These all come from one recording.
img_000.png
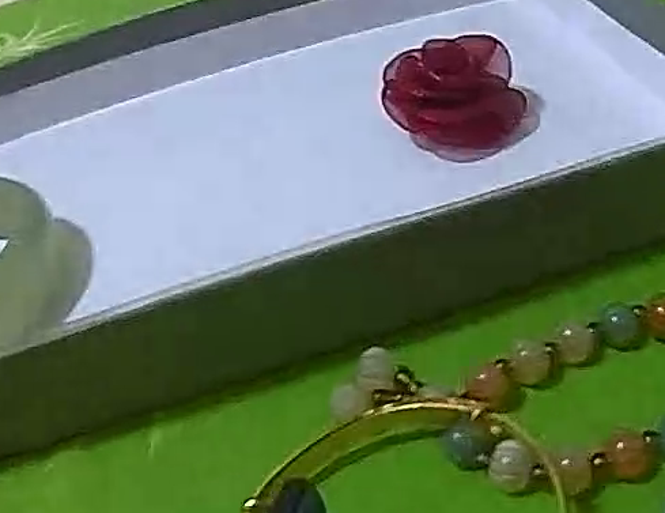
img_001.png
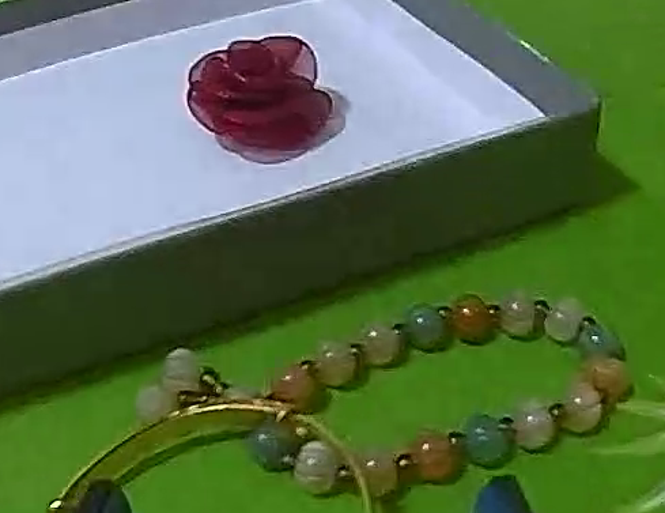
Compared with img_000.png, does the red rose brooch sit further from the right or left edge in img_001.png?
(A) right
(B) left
(A)
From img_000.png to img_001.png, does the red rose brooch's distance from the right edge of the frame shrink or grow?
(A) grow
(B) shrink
(A)
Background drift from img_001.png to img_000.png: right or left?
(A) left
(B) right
(B)
